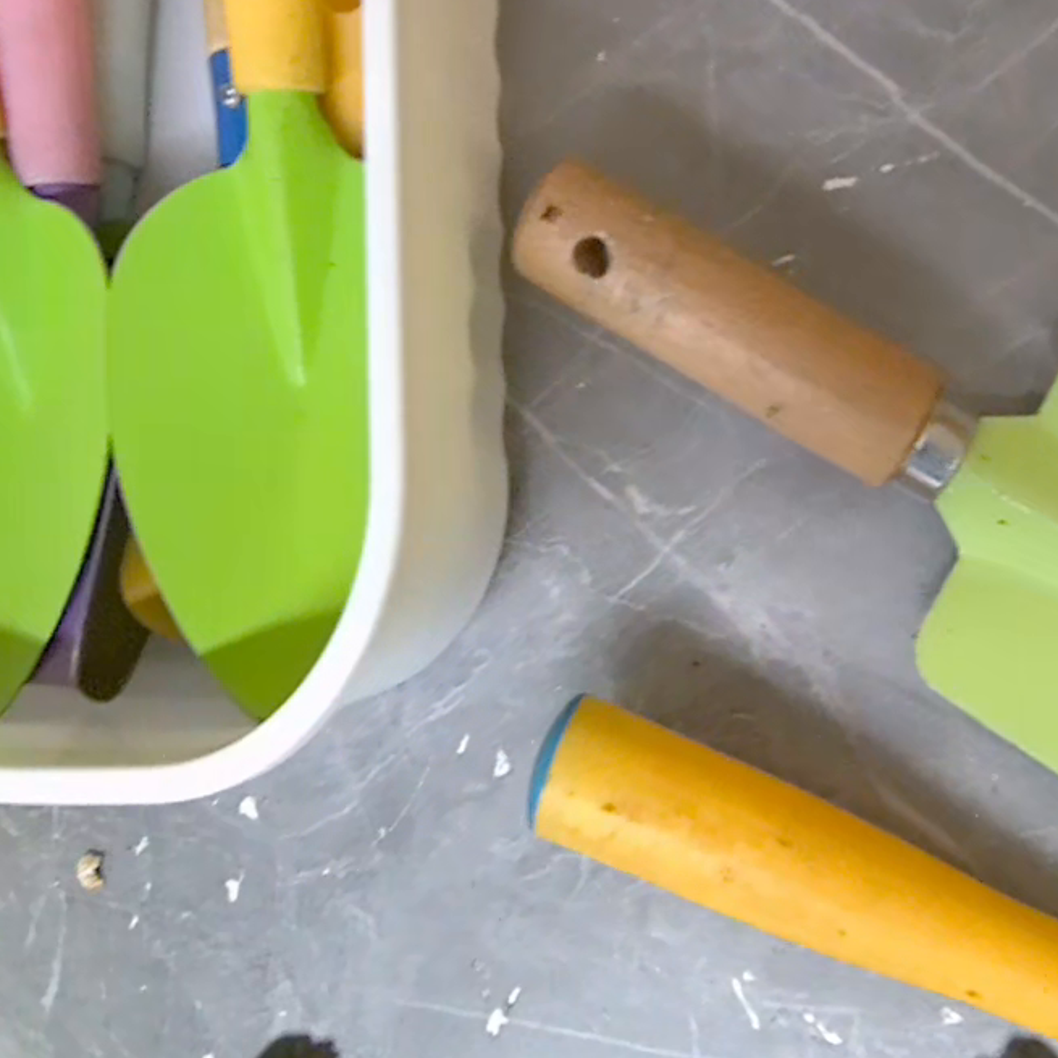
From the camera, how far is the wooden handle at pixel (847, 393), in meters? I'd estimate 0.192 meters.
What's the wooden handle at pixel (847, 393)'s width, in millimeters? The wooden handle at pixel (847, 393): about 22 millimeters.
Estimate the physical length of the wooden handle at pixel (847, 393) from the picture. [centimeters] around 7.9 centimeters
